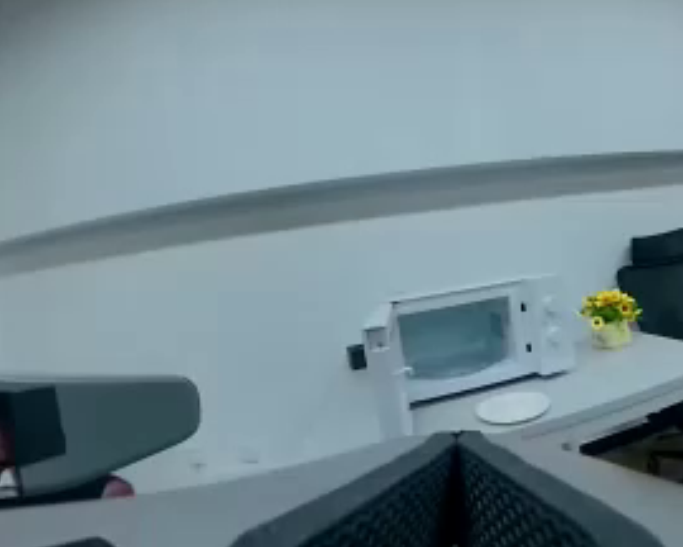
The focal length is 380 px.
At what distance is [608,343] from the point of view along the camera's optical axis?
90.1cm

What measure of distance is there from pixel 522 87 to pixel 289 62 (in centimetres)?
104.1

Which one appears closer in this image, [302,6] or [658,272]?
[658,272]

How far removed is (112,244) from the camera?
1796mm

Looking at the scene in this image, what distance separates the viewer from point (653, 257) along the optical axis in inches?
53.61

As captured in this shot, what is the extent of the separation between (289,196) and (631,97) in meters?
1.71

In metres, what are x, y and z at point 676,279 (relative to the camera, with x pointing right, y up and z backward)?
(1.461, -0.059, -1.269)

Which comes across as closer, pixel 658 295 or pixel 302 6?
pixel 658 295

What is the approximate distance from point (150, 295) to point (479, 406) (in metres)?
1.54

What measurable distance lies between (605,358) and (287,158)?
1362 millimetres

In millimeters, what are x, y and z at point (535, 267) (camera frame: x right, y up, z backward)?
(860, 18, -1566)

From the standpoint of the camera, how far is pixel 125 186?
164.8cm

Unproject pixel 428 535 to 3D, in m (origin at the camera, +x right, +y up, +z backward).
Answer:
(0.020, -0.074, -0.096)

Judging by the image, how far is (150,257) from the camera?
5.814 ft

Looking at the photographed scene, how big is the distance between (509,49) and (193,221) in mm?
1633

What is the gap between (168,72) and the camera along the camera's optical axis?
163.1cm

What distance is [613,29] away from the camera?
1.37m

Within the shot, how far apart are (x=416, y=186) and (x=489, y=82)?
1.886 ft

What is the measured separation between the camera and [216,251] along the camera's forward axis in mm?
1736

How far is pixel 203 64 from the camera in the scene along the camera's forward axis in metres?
1.61
